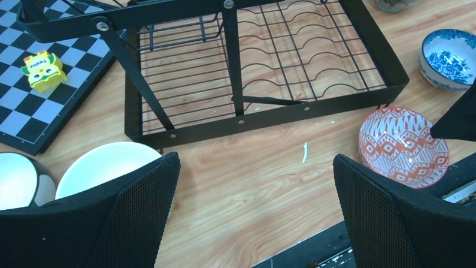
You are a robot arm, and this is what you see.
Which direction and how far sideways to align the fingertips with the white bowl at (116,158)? left: 0.174 m
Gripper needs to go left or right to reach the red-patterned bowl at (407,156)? right
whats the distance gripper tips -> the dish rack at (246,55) 0.370 m
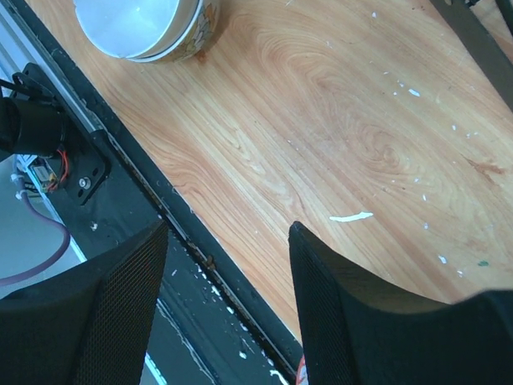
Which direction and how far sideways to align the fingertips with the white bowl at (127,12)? left: 0.099 m
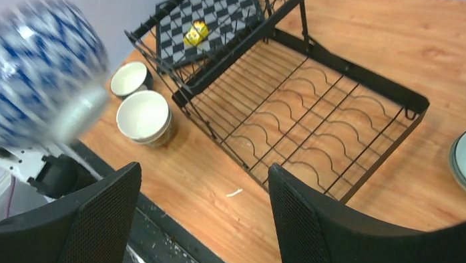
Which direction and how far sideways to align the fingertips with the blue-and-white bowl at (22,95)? left: 0.107 m
